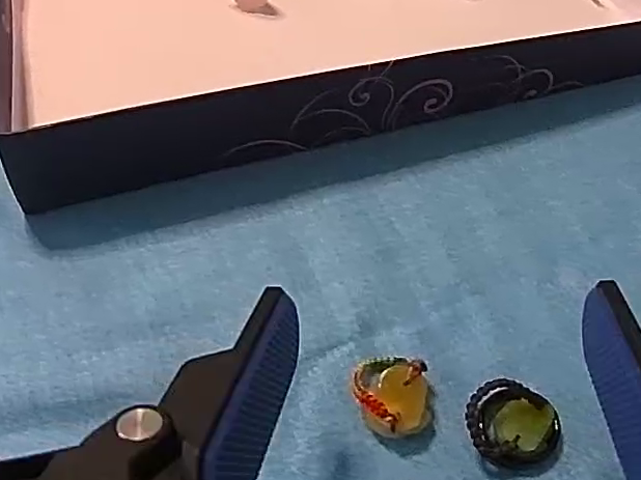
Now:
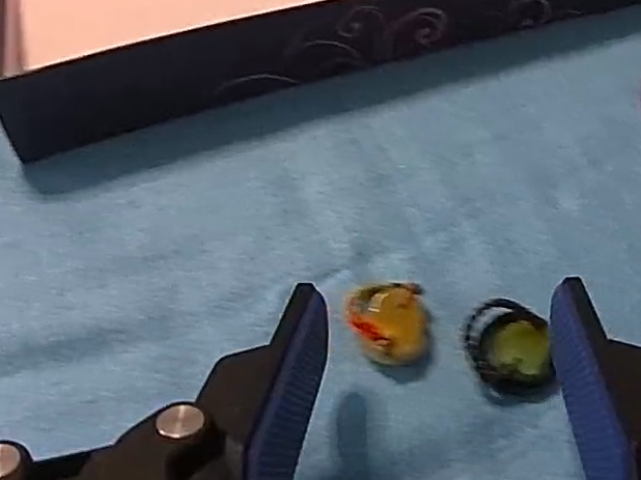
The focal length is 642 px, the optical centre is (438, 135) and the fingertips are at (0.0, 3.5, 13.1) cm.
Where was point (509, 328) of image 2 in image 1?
[509, 405]
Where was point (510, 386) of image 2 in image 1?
[508, 461]
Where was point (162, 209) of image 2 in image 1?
[170, 274]
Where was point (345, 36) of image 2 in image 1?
[355, 105]
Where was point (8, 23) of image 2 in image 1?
[14, 67]
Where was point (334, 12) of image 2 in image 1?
[344, 82]
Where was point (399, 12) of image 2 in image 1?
[408, 83]
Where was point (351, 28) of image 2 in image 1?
[360, 97]
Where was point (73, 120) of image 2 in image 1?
[79, 175]
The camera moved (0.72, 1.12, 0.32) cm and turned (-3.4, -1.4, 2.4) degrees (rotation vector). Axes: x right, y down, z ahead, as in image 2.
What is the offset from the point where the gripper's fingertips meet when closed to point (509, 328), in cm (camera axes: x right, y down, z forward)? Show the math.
Same point in image 1: (509, 405)
Lens distortion: too large to triangulate
Depth by eye ≈ 14.9 cm
Right of the camera = (x - centre x) × depth / focal length = (509 - 438) × 14.9 / 642 = 1.6 cm
Down from the camera = (y - centre y) × depth / focal length = (328 - 135) × 14.9 / 642 = 4.5 cm
From the fingertips = (right, down, depth) - fingertips = (1.6, 4.5, 14.9) - (0.0, 3.5, 13.1) = (1.6, 1.0, 1.8) cm
Between the fingers? maybe
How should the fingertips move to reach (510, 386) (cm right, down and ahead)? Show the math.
Same point in image 1: (508, 461)
Lens distortion: too large to triangulate
Depth by eye ≈ 14.2 cm
Right of the camera ≈ 1.7 cm
Down from the camera ≈ 5.9 cm
From the fingertips = (right, down, depth) - fingertips = (1.7, 5.9, 14.2) - (0.0, 3.5, 13.1) = (1.7, 2.4, 1.1) cm
Between the fingers? no
